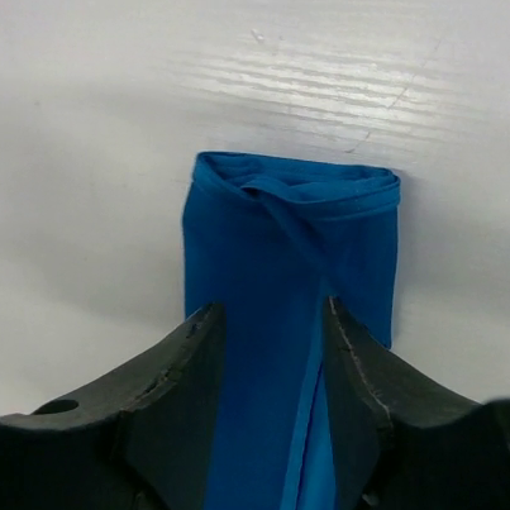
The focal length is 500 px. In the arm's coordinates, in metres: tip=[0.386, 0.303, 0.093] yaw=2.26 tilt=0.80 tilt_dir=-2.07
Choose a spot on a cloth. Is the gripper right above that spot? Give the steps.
Cloth: pixel (287, 237)
Going straight down, the gripper lands at: (317, 282)
Gap right in the picture ≈ -0.011 m
Gap up in the picture ≈ 0.017 m
Picture right, in the arm's axes = (cos(yaw), sin(yaw)) = (cos(2.26), sin(2.26)) = (-0.636, 0.772)
Picture up, in the arm's axes = (-sin(yaw), cos(yaw)) = (-0.772, -0.636)
Move = gap right × picture right + gap up × picture up = -0.011 × (-0.636, 0.772) + 0.017 × (-0.772, -0.636) = (-0.006, -0.019) m
Target = tip + move = (0.386, 0.303) + (-0.006, -0.019) = (0.380, 0.284) m
Distance to move = √((-0.006)² + (-0.019)²) = 0.01992 m
Lined up (within 0.02 m)? 0.01992 < 0.02, so yes
